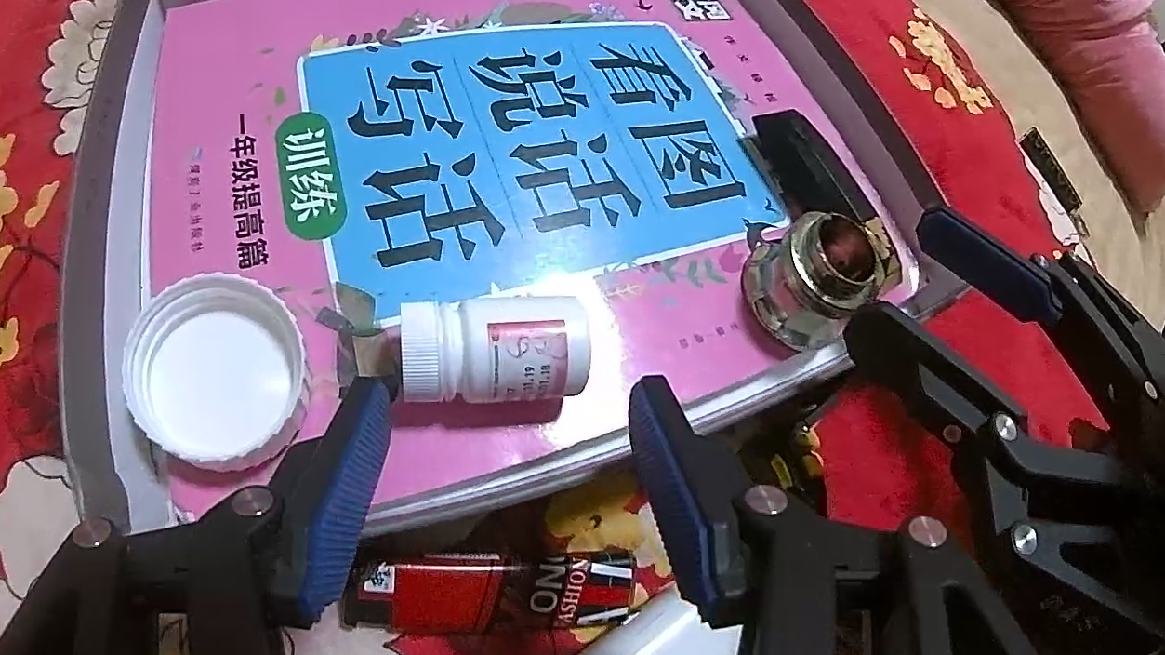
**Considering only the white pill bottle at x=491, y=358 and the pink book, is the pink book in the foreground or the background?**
the background

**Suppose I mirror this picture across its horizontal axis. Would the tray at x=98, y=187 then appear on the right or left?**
left

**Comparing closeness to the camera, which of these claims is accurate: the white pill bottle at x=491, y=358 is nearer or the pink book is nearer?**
the white pill bottle is nearer

